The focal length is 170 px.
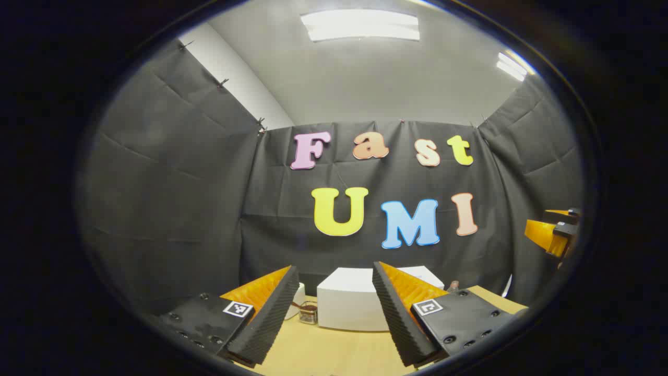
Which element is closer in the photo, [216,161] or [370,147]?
[216,161]

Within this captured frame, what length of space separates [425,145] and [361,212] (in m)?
0.781

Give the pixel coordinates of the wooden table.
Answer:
(334, 352)

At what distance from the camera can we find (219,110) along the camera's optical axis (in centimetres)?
92.1

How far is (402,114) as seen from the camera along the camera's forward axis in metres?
2.260

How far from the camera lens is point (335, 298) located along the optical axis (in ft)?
1.543

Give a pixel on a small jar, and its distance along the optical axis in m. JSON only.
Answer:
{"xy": [308, 313], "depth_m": 0.499}

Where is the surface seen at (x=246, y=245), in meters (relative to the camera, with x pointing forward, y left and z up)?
(0.966, 0.589, -0.413)

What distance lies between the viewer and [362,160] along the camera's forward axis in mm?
1164

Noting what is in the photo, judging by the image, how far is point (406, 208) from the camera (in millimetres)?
966

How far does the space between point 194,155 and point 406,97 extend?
2.630m

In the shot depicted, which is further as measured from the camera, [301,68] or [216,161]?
[301,68]

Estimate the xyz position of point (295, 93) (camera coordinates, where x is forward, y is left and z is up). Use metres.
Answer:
(2.388, 0.663, 1.920)

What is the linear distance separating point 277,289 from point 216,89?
1.562m

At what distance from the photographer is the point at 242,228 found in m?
1.008

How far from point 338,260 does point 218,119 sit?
1.387 metres

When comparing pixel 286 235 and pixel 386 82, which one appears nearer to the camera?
pixel 286 235

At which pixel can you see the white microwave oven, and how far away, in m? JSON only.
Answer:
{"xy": [346, 305], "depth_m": 0.451}

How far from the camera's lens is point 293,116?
2.902 m

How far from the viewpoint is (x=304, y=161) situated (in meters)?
1.224
